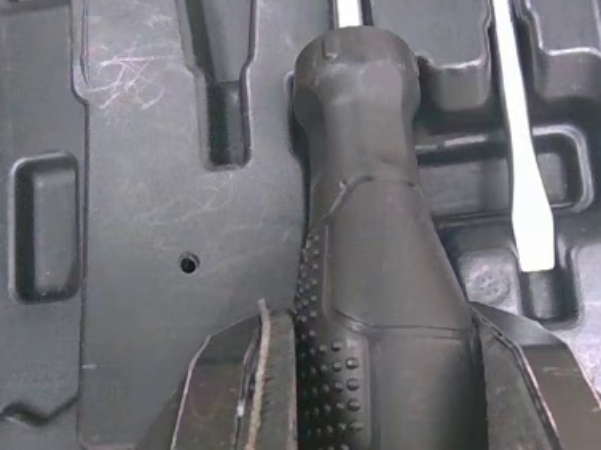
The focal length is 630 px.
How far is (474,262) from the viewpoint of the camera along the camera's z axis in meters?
0.109

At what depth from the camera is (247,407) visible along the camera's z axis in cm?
6.6

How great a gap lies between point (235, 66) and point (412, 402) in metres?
0.080

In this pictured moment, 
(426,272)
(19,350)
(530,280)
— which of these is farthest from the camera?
(19,350)

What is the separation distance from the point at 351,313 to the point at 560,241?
0.161ft

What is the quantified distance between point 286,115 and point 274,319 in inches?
2.00

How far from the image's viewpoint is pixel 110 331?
0.117 meters

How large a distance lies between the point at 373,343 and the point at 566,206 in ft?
0.186

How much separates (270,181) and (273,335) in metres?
0.046

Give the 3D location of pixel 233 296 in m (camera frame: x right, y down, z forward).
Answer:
(-0.012, 0.013, 0.114)

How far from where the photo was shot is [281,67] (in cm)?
12.4

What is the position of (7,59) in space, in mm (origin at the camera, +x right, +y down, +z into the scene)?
(-65, -37, 145)

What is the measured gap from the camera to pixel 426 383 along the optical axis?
0.076 m

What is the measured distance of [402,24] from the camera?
0.120 m

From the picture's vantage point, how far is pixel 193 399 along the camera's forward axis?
0.218 ft

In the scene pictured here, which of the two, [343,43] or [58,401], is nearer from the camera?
[343,43]

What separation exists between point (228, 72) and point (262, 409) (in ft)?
0.266

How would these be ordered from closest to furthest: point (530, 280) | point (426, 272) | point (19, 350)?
point (426, 272) → point (530, 280) → point (19, 350)

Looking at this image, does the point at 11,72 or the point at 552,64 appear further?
the point at 11,72

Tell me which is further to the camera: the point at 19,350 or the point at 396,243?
the point at 19,350

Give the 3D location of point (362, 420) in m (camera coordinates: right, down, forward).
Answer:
(0.008, 0.024, 0.075)

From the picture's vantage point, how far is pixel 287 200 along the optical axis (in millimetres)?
117

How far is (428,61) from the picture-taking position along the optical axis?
11.7 centimetres
